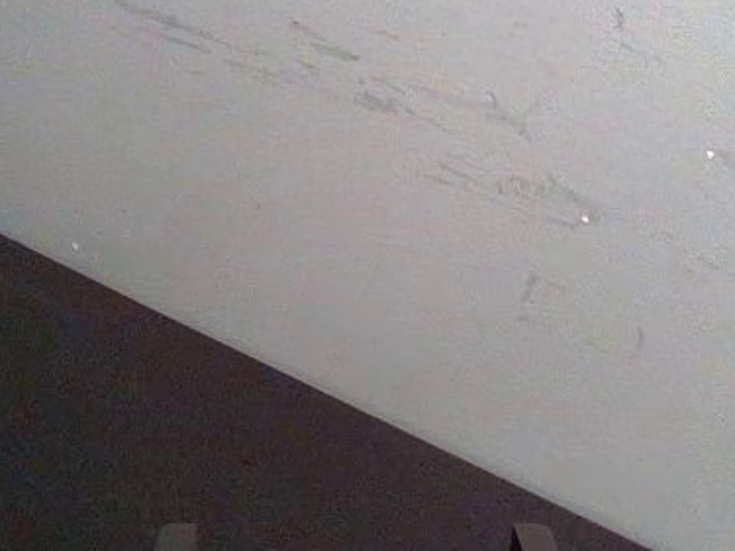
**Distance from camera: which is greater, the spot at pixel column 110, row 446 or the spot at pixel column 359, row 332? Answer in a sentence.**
The spot at pixel column 359, row 332 lies farther out.

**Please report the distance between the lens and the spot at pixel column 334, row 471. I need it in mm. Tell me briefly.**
Somewhere near 395 mm.

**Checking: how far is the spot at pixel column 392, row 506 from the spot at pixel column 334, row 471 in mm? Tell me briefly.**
Approximately 35 mm.

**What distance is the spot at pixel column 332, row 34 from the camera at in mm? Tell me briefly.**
Maybe 391 mm.

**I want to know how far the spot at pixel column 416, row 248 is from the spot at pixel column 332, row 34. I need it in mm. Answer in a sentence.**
I get 118 mm.

